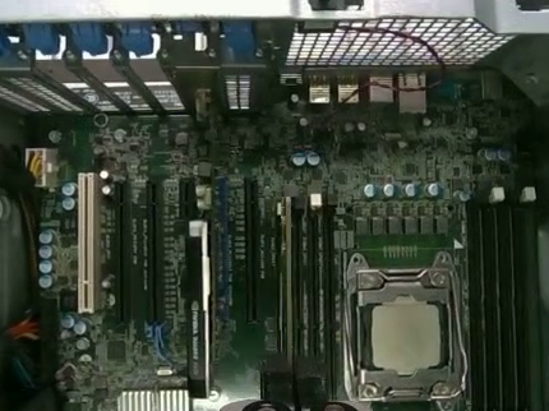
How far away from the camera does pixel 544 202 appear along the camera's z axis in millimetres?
331

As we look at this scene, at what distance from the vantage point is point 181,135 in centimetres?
32.2

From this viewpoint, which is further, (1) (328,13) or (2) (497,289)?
(2) (497,289)

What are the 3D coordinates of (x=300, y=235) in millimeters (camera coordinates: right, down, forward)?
(16, 19, 325)

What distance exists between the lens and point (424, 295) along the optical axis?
12.81 inches

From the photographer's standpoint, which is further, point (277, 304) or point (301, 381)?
point (277, 304)

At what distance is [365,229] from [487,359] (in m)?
0.115

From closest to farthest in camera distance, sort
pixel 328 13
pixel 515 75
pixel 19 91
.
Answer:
pixel 328 13, pixel 19 91, pixel 515 75

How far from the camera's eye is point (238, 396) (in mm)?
324

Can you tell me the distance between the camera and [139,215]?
0.321 m

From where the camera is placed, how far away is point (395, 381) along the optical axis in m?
0.324

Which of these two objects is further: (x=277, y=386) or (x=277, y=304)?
(x=277, y=304)

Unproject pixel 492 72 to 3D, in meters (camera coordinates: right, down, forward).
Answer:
(0.134, -0.082, 0.310)

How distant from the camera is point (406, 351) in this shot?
1.061 ft

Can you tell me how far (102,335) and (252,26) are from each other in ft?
0.714

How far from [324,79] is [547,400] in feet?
0.815

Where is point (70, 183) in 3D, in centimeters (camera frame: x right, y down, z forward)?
(-12.8, -1.4, 31.2)

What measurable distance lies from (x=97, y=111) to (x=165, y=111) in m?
0.042

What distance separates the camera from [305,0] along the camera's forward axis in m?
0.177

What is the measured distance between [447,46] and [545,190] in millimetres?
129

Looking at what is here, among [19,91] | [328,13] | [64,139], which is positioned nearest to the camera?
[328,13]

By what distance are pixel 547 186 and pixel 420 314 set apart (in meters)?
0.115

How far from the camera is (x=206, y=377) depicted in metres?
0.254
